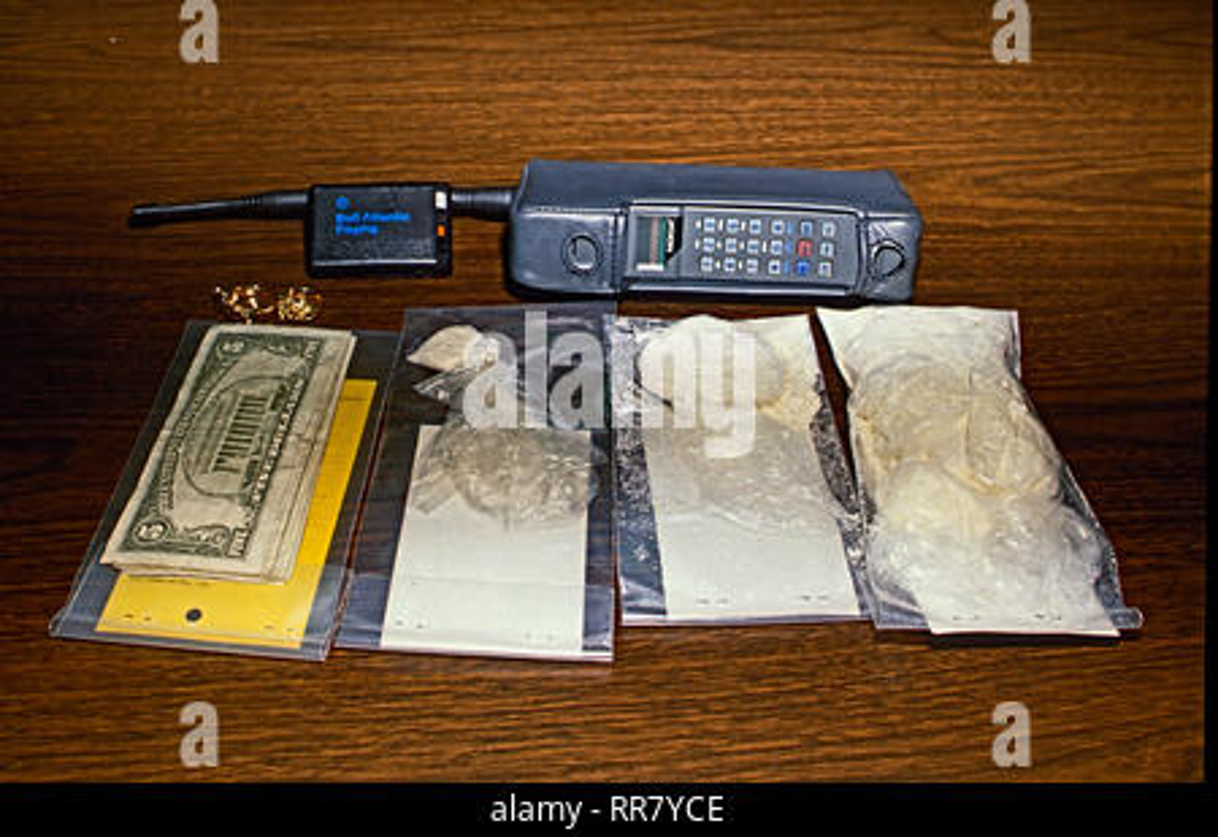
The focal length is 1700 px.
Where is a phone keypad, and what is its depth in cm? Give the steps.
Pixel: (770, 245)
Edges: (688, 239), (853, 255)
Size in pixels = √((853 − 688)² + (255 − 239)²) = 166 px
Actual size ≈ 7.4 cm
Depth = focal length × actual size ÷ size in pixels = 1700 × 7.4 ÷ 166 = 75.8 cm
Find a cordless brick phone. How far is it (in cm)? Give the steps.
Pixel: (618, 231)
Edges: (131, 215), (916, 237)
Size in pixels = √((916 − 131)² + (237 − 215)²) = 785 px
Actual size ≈ 35.3 cm
Depth = focal length × actual size ÷ size in pixels = 1700 × 35.3 ÷ 785 = 76.4 cm
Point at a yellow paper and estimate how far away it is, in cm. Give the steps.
Pixel: (250, 597)
Edges: (166, 637), (374, 391)
Size in pixels = √((374 − 166)² + (637 − 391)²) = 322 px
Actual size ≈ 12.7 cm
Depth = focal length × actual size ÷ size in pixels = 1700 × 12.7 ÷ 322 = 67.0 cm
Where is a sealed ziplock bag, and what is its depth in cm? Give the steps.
Pixel: (491, 491)
Edges: (469, 654), (518, 307)
Size in pixels = √((518 − 469)² + (654 − 307)²) = 350 px
Actual size ≈ 14.7 cm
Depth = focal length × actual size ÷ size in pixels = 1700 × 14.7 ÷ 350 = 71.4 cm
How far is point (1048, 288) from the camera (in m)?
0.828
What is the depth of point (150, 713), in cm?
63.4
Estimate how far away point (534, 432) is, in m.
0.748
